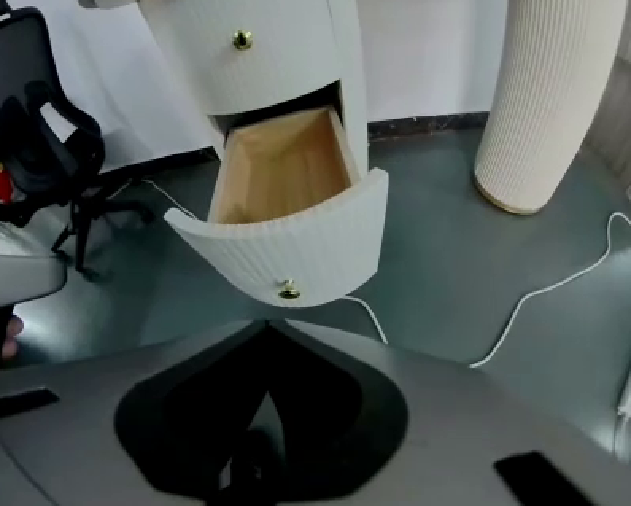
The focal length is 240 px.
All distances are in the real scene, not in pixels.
| Euclidean distance pixel (x=309, y=156) to pixel (x=263, y=185) | 5in |
| estimated depth of pixel (x=425, y=271) | 24in |
| pixel (x=309, y=156) distance from viewpoint | 19in |
| closer to viewer pixel (x=180, y=163) vs pixel (x=401, y=86) | Pixel (x=401, y=86) |
| distance from camera to pixel (x=348, y=13) | 10in |
